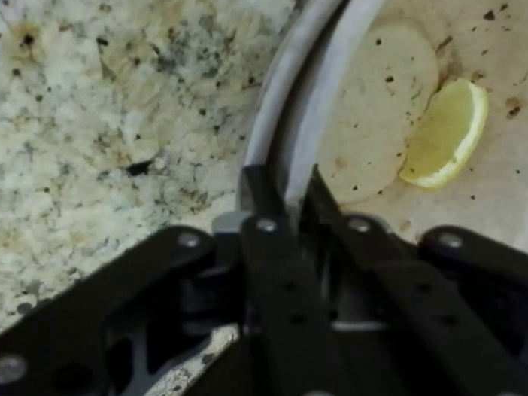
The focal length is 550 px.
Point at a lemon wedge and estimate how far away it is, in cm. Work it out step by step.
Location: (445, 134)
Edges: (418, 186), (475, 84)
Size in the image = √((475 - 418)² + (186 - 84)²) = 117 px
True size ≈ 5.4 cm
Distance = focal length × true size / size in the image = 550 × 5.4 / 117 = 25.4 cm
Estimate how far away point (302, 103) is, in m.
0.152
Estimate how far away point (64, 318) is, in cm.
9.5
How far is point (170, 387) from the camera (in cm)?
11.6
